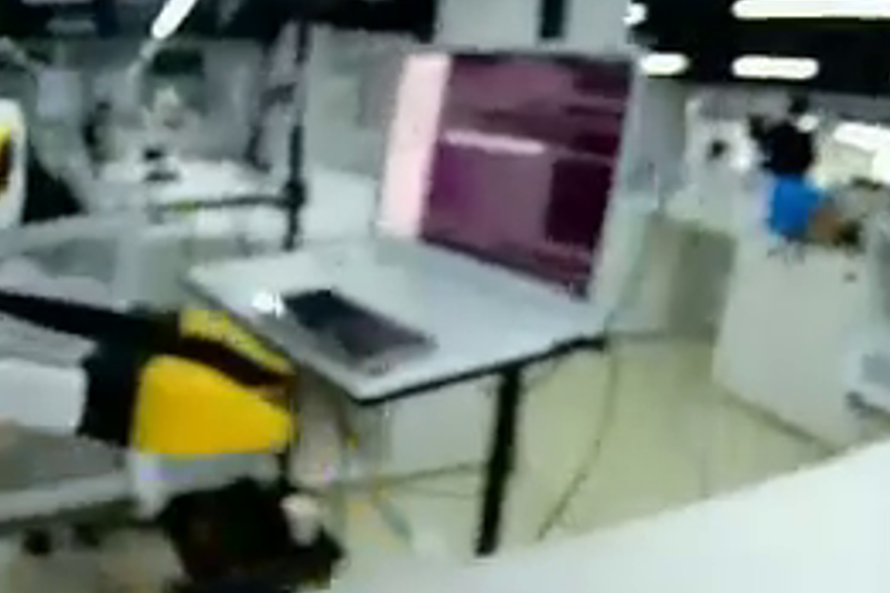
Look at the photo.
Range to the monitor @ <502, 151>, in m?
0.703 m
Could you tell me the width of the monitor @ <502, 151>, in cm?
21.1 cm
